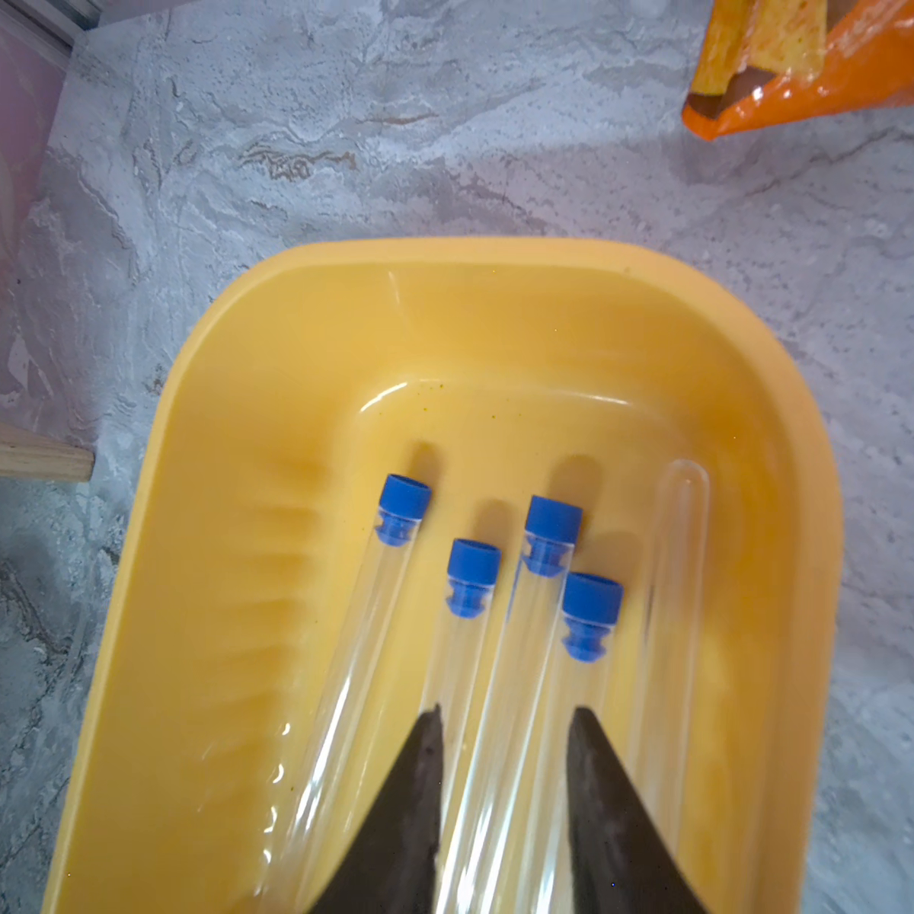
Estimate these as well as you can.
distance, fingertips to the test tube located at 551,531 ... 6.3 centimeters
Vertical TCP aim correction toward the yellow plastic tub located at 505,369 (wrist cam) ... up
